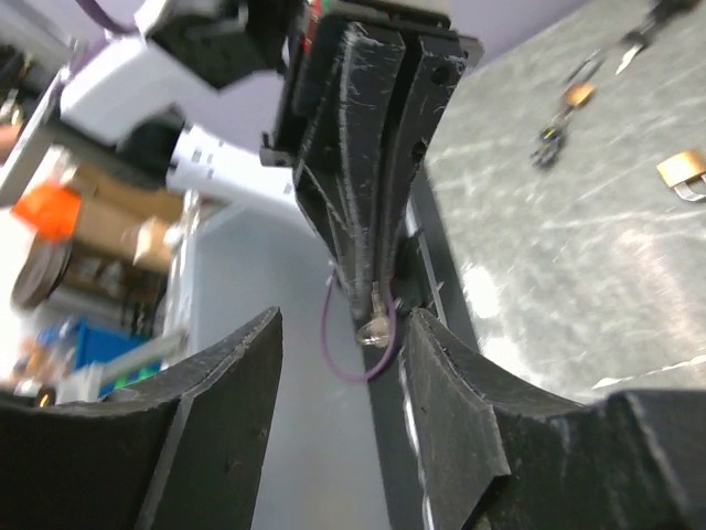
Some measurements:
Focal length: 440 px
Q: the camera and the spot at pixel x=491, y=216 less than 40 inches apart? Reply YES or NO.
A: YES
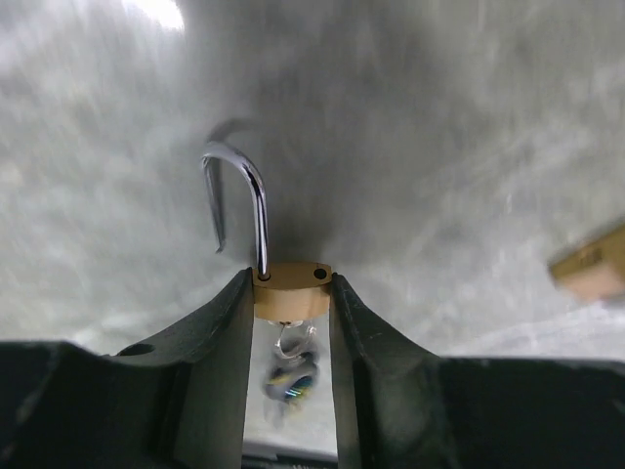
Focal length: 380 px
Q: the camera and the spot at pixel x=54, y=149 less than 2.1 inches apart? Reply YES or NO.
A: NO
